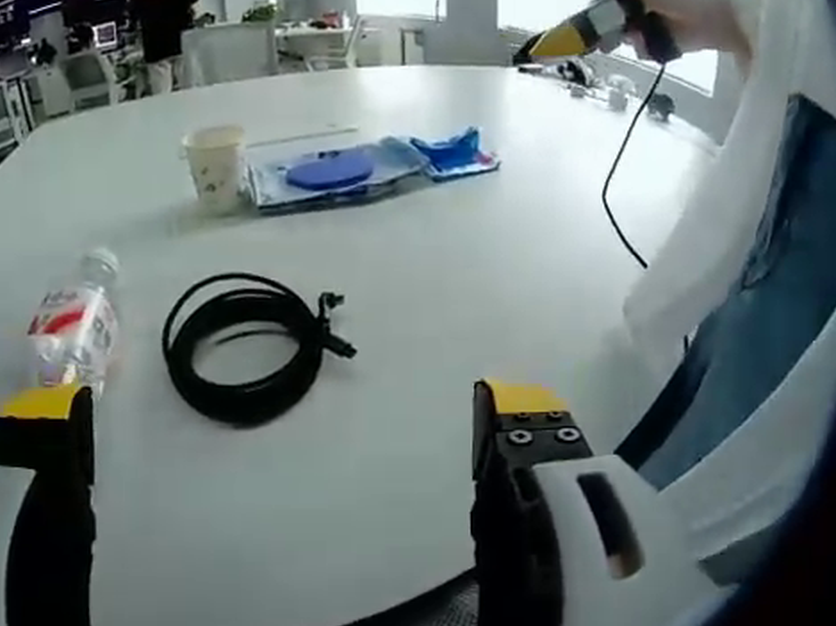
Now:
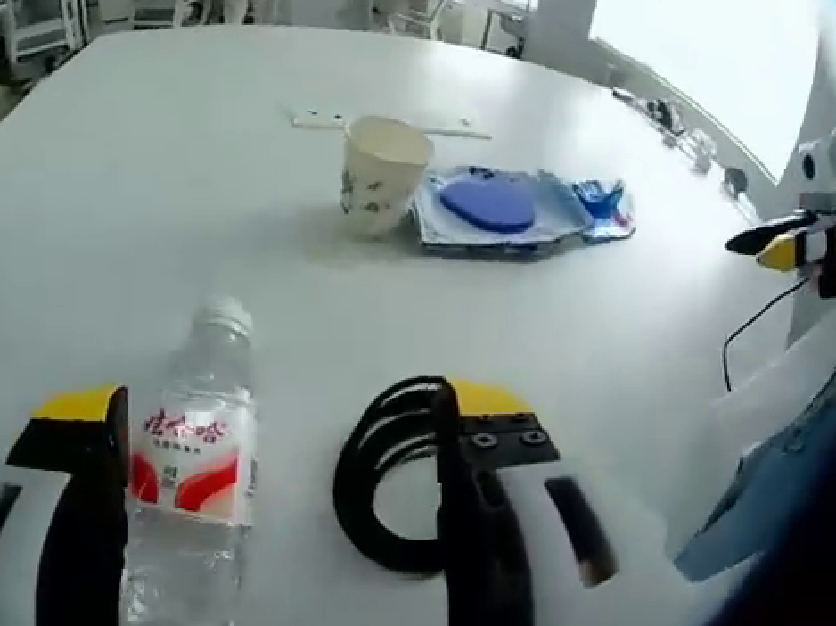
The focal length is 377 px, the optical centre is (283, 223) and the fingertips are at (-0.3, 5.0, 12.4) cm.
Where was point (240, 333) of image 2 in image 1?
[110, 267]
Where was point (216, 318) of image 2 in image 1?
[93, 255]
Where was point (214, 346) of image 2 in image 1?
[89, 271]
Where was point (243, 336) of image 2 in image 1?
[112, 269]
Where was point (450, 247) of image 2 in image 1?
[280, 206]
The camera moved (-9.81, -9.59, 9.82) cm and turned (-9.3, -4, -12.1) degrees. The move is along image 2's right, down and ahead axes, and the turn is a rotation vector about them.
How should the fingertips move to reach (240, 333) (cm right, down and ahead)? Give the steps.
Match in image 1: (110, 267)
Lens distortion: small
With the camera's turn undone = (110, 267) rotated by (9.3, 4, 12.1) degrees = (142, 172)
Parallax in y = 172 − 333 = -161 px
Pixels from centre = 172 − 223 = -51 px
Depth = (focal length × move down − pixels from centre × move ahead) ÷ parallax = (377 × (-9.59) − (-51) × 9.82) ÷ (-161) = (-3615.43 − (-500.82)) ÷ (-161) = -3114.61 ÷ (-161) = 19.3 cm
Right of the camera ≈ -2.3 cm
Down from the camera ≈ 5.9 cm
From the fingertips = (right, down, depth) − fingertips = (-2.3, 5.9, 19.3) − (-0.3, 5.0, 12.4) = (-2.0, 0.9, 6.9) cm
Between the fingers? no
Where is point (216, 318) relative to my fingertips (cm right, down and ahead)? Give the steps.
Match in image 1: (93, 255)
Lens distortion: noticeable, but triangulation still works here
With the camera's turn undone = (93, 255) rotated by (9.3, 4, 12.1) degrees = (127, 157)
Parallax in y = 157 − 318 = -161 px
Pixels from centre = 157 − 223 = -66 px
Depth = (focal length × move down − pixels from centre × move ahead) ÷ parallax = (377 × (-9.59) − (-66) × 9.82) ÷ (-161) = (-3615.43 − (-648.12)) ÷ (-161) = -2967.31 ÷ (-161) = 18.4 cm
Right of the camera ≈ -3.4 cm
Down from the camera ≈ 4.8 cm
From the fingertips = (right, down, depth) − fingertips = (-3.4, 4.8, 18.4) − (-0.3, 5.0, 12.4) = (-3.1, -0.2, 6.0) cm
Between the fingers? no
